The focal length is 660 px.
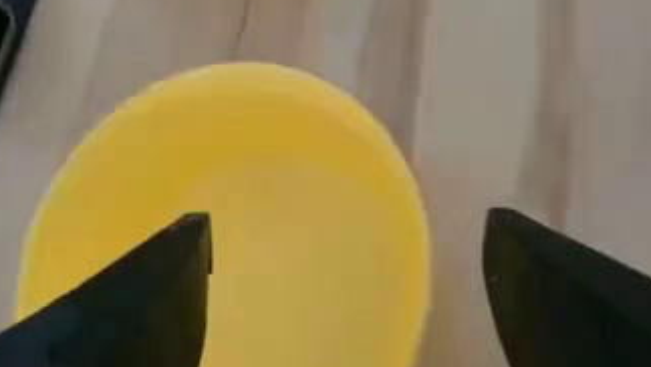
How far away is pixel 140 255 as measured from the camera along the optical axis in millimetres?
86

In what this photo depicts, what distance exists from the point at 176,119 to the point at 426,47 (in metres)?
0.090

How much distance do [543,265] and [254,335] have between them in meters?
0.134

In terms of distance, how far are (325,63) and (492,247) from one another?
14.4 cm

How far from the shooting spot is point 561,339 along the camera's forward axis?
0.282 feet

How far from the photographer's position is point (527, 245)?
94 millimetres

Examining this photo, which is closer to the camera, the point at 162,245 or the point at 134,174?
the point at 162,245

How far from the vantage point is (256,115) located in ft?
0.644

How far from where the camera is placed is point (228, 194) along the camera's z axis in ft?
0.730

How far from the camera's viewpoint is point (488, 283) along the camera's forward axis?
10.8 centimetres

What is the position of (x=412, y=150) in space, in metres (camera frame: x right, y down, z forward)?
(0.028, -0.011, 0.216)

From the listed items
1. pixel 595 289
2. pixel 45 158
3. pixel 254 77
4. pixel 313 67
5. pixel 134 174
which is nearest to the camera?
pixel 595 289

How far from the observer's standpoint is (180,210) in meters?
0.227

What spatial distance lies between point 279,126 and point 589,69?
0.324 ft

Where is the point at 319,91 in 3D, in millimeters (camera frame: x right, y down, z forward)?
(-2, -25, 180)

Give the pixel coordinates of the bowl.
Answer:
(226, 253)

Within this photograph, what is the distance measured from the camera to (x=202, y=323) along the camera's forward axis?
0.100 meters

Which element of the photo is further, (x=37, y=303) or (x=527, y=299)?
(x=37, y=303)
